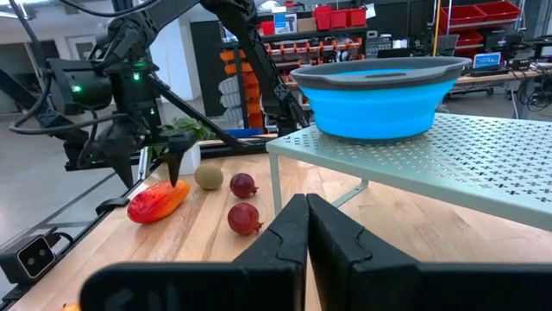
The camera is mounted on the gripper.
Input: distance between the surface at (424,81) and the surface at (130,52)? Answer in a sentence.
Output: That's roughly 16.1 inches.
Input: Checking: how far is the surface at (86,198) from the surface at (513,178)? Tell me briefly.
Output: Somewhere around 119.3 inches.
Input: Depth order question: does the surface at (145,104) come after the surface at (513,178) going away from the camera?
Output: yes
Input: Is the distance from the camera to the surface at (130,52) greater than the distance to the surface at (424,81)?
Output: yes
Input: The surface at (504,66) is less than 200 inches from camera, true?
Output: yes
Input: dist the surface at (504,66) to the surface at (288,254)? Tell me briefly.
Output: 121.0 inches
